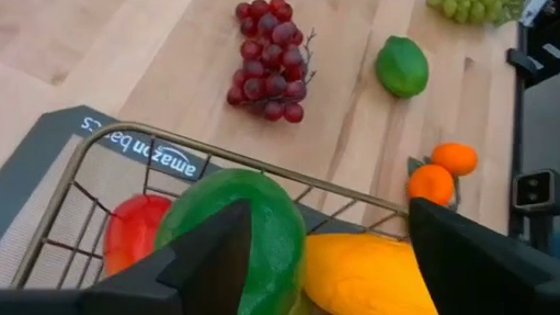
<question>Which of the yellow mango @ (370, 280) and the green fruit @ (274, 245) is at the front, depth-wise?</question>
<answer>Going with the green fruit.</answer>
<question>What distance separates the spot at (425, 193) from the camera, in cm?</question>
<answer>Its depth is about 33.5 cm.</answer>
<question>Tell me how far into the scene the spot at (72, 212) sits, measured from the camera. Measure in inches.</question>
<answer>The depth is 10.1 in.</answer>
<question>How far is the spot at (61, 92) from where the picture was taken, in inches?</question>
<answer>Maybe 11.0 in.</answer>
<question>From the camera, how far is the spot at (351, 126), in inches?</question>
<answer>14.3 in, roughly.</answer>
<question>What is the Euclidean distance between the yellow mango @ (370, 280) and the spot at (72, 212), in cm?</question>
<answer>Close to 20.9 cm.</answer>
